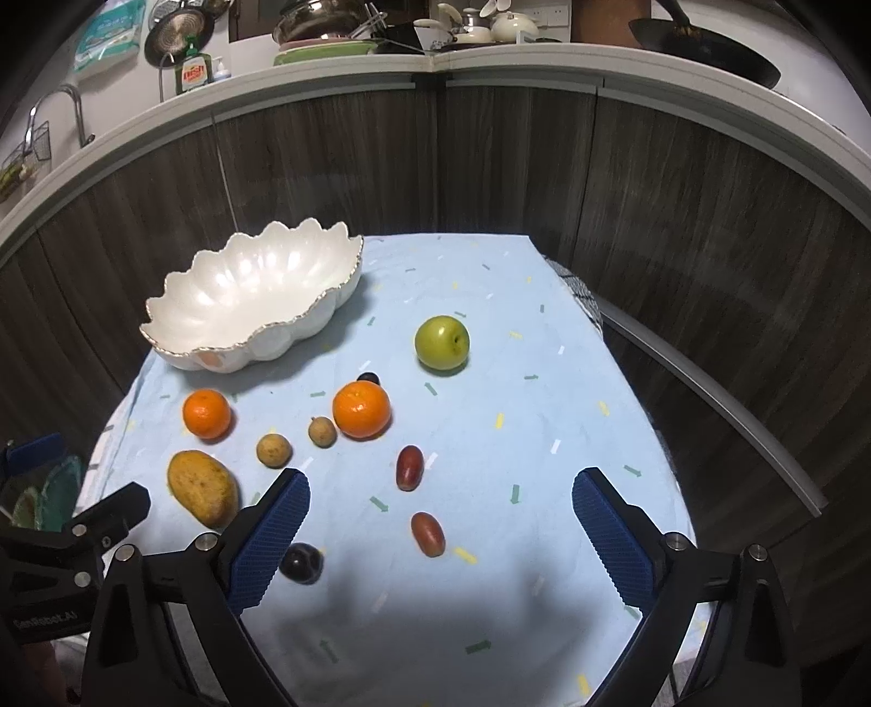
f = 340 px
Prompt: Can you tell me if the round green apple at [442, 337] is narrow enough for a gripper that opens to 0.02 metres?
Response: No

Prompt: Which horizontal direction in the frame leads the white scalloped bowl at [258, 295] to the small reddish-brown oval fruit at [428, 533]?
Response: right

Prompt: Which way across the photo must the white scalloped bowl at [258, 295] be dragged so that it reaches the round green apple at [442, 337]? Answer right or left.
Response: right

